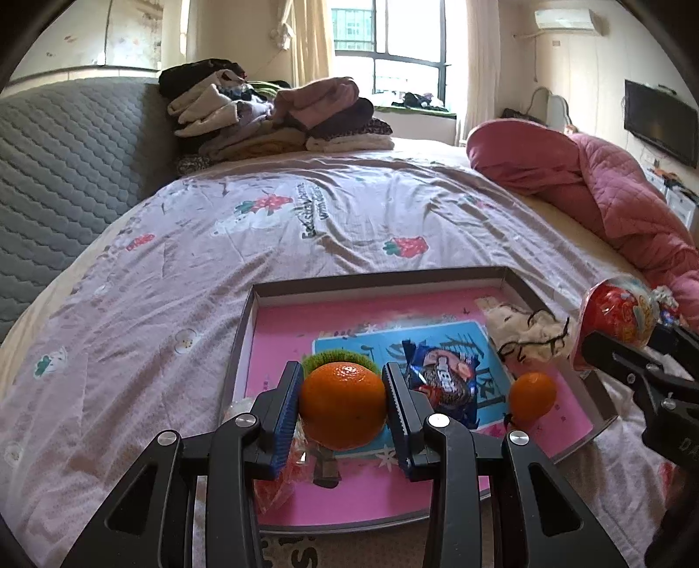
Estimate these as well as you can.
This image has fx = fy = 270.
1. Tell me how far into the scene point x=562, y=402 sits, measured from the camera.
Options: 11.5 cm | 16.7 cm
16.7 cm
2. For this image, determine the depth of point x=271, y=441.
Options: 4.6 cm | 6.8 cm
6.8 cm
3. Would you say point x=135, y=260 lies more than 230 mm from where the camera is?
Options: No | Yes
Yes
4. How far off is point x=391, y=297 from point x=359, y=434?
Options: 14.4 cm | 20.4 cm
20.4 cm
